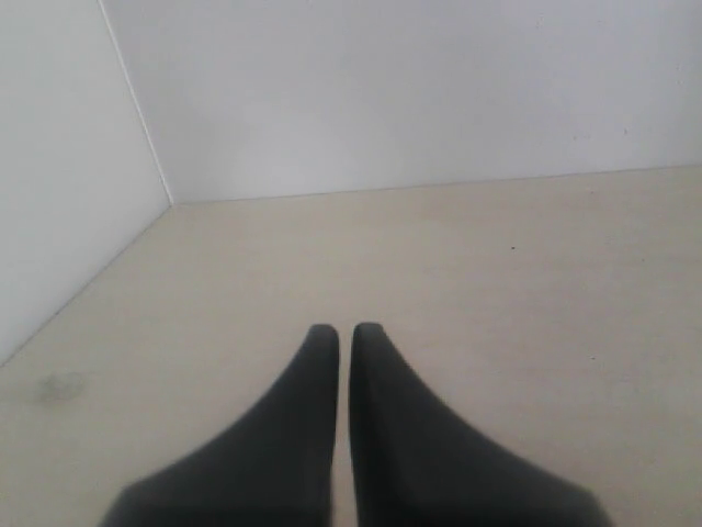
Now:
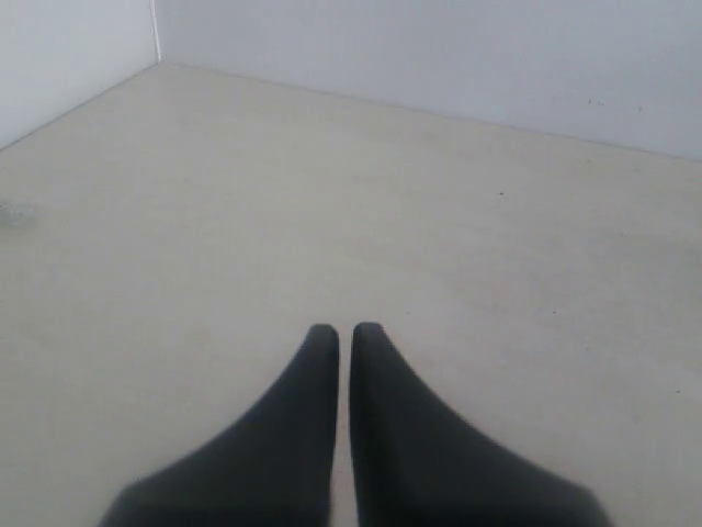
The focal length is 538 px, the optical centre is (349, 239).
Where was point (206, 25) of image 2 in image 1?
[208, 166]
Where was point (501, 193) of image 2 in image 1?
[515, 248]
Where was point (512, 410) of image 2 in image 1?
[577, 473]
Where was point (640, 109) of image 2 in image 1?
[627, 132]
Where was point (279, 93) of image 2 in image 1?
[285, 207]
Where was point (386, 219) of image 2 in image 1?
[408, 302]
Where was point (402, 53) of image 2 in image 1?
[387, 142]
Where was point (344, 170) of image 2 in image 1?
[359, 264]
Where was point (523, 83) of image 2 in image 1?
[508, 139]
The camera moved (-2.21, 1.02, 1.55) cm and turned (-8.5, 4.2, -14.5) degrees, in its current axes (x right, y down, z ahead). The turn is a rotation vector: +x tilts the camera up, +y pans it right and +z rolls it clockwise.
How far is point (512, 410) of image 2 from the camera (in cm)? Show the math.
Match in image 1: (577, 473)
Lens distortion: small
Without the rotation = (577, 473) rotated by (8.5, -4.2, 14.5) degrees = (470, 420)
Disparity in x = 470 - 512 = -42 px
Pixels from centre = 470 - 349 = 121 px
Depth = (focal length * move right - pixels from centre * move ahead) / disparity = (538 * (-2.21) - 121 * 1.55) / (-42) = (-1188.98 - 187.55) / (-42) = -1376.53 / (-42) = 32.8 cm
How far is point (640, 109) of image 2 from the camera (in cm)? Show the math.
Match in image 1: (627, 132)
Lens distortion: small
Without the rotation = (627, 132) rotated by (8.5, -4.2, 14.5) degrees = (614, 122)
Disparity in x = 614 - 640 = -26 px
Pixels from centre = 614 - 349 = 265 px
Depth = (focal length * move right - pixels from centre * move ahead) / disparity = (538 * (-2.21) - 265 * 1.55) / (-26) = (-1188.98 - 410.75) / (-26) = -1599.73 / (-26) = 61.5 cm
